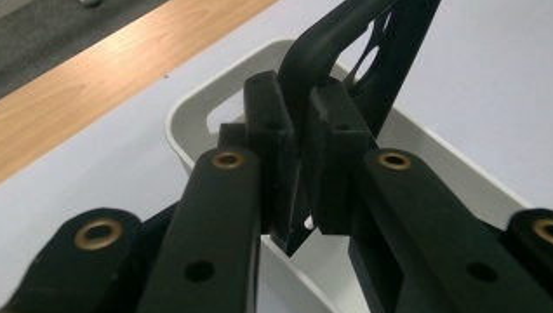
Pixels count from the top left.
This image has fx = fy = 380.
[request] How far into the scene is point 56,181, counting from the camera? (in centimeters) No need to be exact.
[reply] 27 cm
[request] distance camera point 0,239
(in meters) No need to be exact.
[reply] 0.25 m
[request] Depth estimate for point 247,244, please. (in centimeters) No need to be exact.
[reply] 6 cm
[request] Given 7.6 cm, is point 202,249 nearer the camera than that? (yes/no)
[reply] Yes
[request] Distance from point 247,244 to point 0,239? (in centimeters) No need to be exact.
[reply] 26 cm
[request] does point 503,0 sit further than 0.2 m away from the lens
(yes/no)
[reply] Yes
